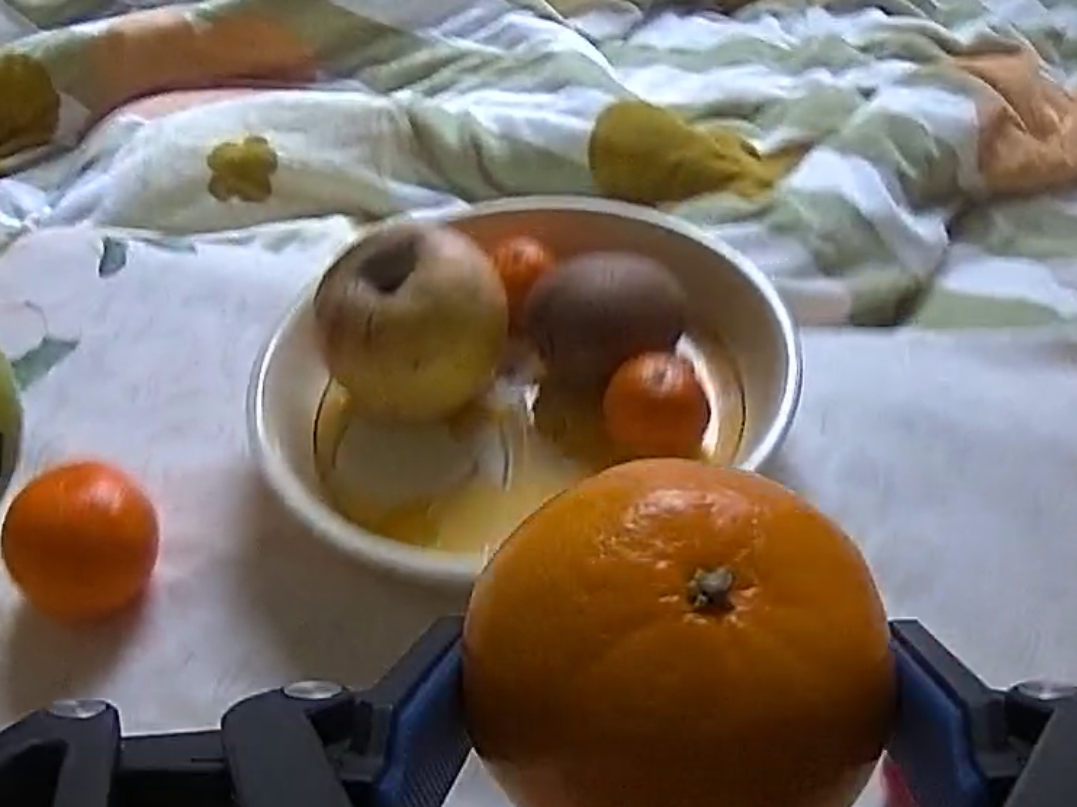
In image pixels, stepping by dx = x of the orange @ x=80, y=540 minus x of the yellowish apple moves you which way, left or right?
Left
Turn the image upside down: which of the kiwi or the orange @ x=80, y=540 would now appear lower?
The kiwi
Suppose the kiwi is pushed on its right side, camera view. Does it slide toward the orange @ x=80, y=540?
Yes
If this photo were printed on thin paper and viewed from the back against a light, which side would the floral cloth @ x=1021, y=479 be on, left or right?
Left
